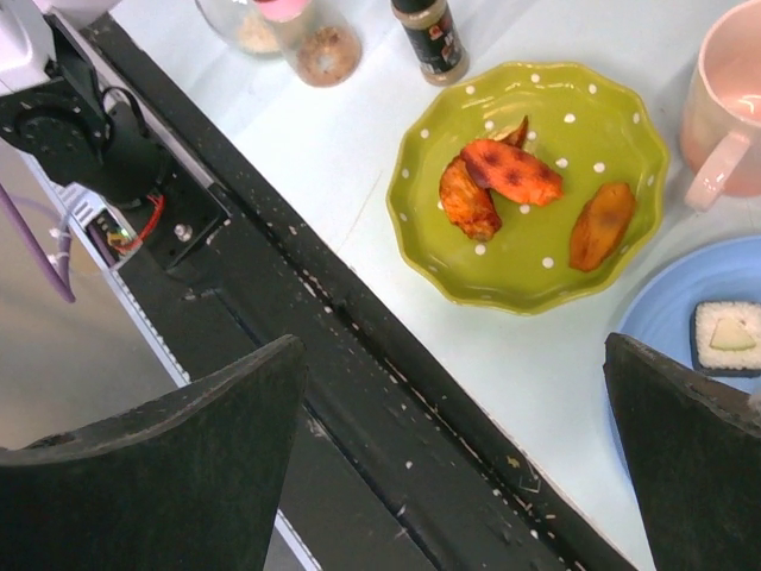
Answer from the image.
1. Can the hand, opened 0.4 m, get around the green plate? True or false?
true
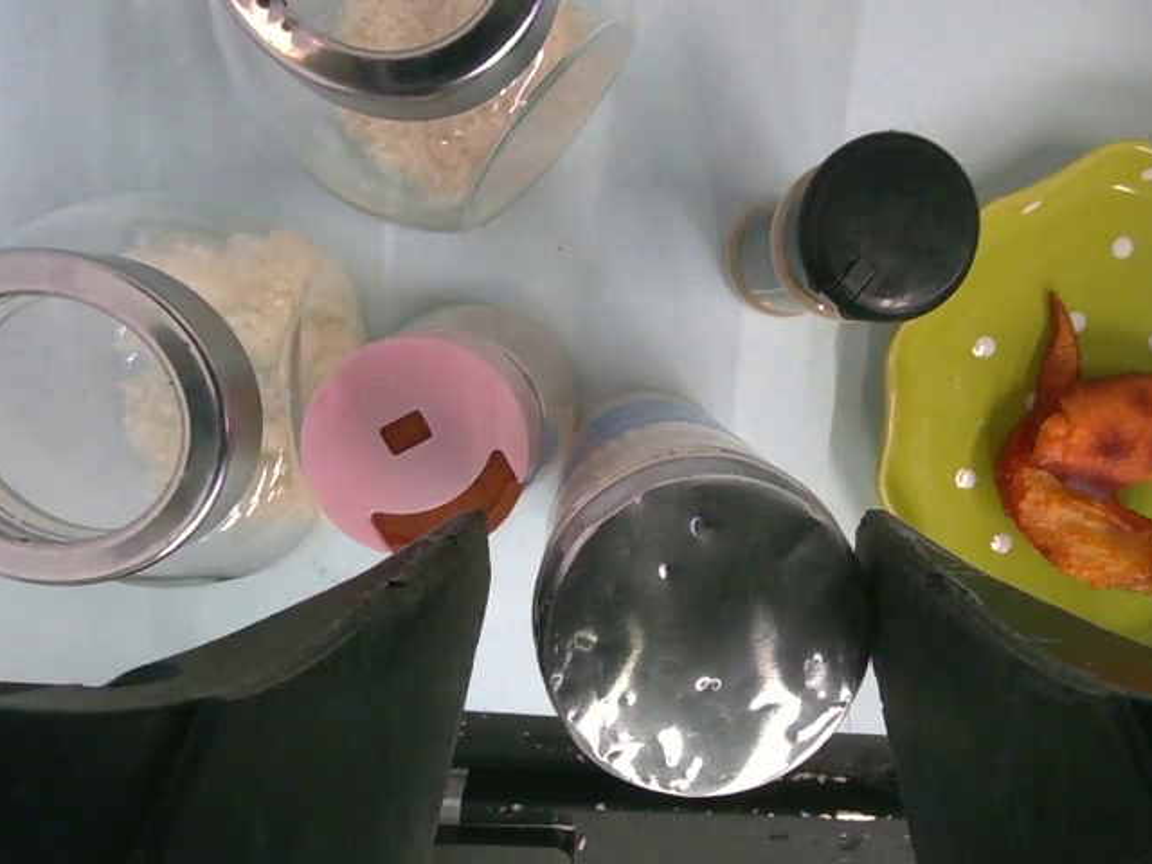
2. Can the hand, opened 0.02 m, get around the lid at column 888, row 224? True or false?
false
